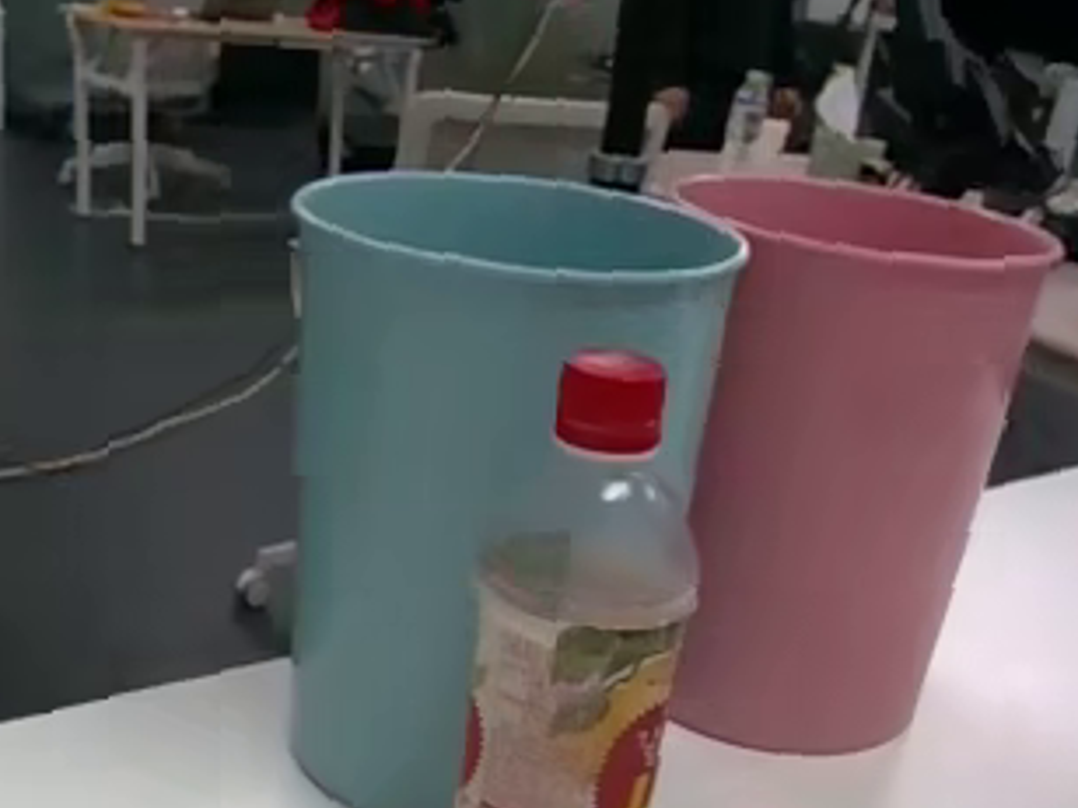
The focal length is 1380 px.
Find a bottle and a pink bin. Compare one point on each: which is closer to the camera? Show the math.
Bottle: at (572, 694), depth ~ 40.2 cm
Pink bin: at (848, 452), depth ~ 54.1 cm
Depths: 40.2 < 54.1
Closer: bottle
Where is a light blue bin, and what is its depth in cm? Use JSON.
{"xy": [477, 480], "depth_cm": 45.6}
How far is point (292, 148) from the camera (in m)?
6.642
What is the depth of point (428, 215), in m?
0.559
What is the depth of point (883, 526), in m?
0.558
